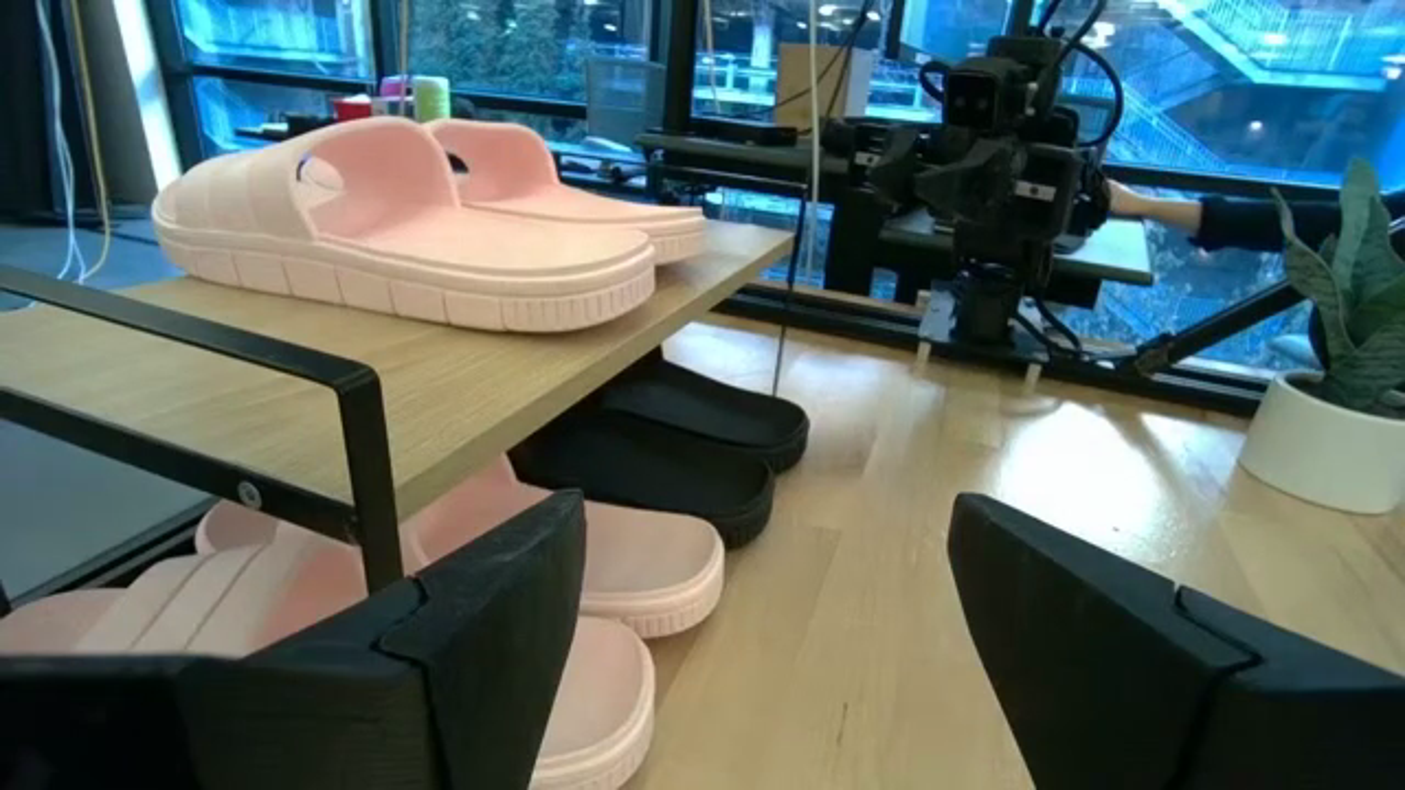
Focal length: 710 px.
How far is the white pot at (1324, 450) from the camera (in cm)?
50.3
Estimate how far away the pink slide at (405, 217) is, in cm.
29.9
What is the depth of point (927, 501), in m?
0.477
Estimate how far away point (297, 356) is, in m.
0.157
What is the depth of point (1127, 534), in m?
0.458
